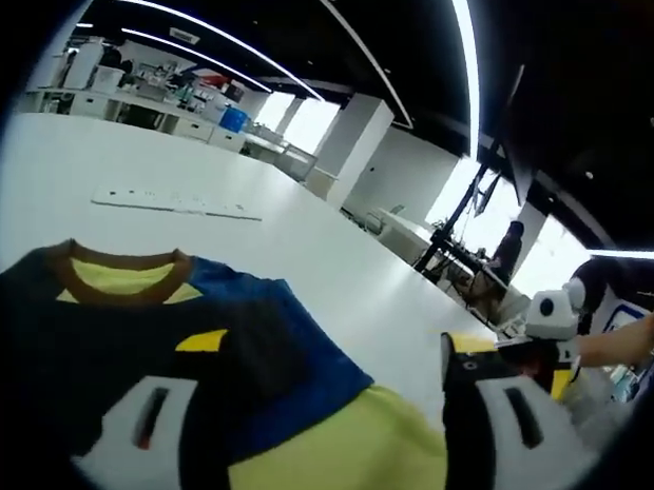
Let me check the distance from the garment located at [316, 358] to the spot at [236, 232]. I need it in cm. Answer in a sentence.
The distance from the garment located at [316, 358] to the spot at [236, 232] is 21.3 centimetres.
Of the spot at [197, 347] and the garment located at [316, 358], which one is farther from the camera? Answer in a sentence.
Out of the garment located at [316, 358] and the spot at [197, 347], the one further from the camera is the garment located at [316, 358].
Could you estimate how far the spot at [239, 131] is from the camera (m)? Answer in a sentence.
The spot at [239, 131] lies at roughly 2.171 metres from the camera.
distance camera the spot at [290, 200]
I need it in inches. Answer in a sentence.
The distance from the camera to the spot at [290, 200] is 24.0 inches.
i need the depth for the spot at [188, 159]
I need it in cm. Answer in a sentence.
From the viewpoint of this photo, the spot at [188, 159] is 45.9 centimetres away.
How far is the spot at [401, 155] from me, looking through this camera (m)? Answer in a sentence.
The estimated depth of the spot at [401, 155] from the camera is 4.678 metres.
